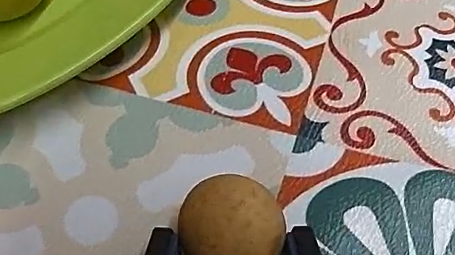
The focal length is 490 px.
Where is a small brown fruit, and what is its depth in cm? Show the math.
Position in the image: (233, 231)
Opposite edges: (182, 246), (283, 218)
Apparent span = √((283 - 182)² + (246 - 218)²) = 105 px
Actual span ≈ 2.6 cm
Distance from the camera = focal length · actual span / apparent span = 490 · 2.6 / 105 = 12.1 cm
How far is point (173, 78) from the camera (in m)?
0.17
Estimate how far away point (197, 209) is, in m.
0.12
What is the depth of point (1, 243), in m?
0.13
